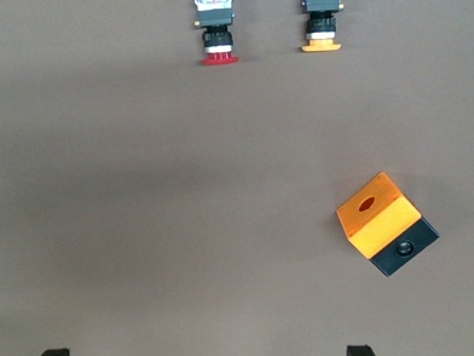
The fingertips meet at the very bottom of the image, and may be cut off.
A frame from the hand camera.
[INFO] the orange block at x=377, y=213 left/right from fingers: 15.5 centimetres right
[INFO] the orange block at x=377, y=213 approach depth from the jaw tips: 31.6 centimetres
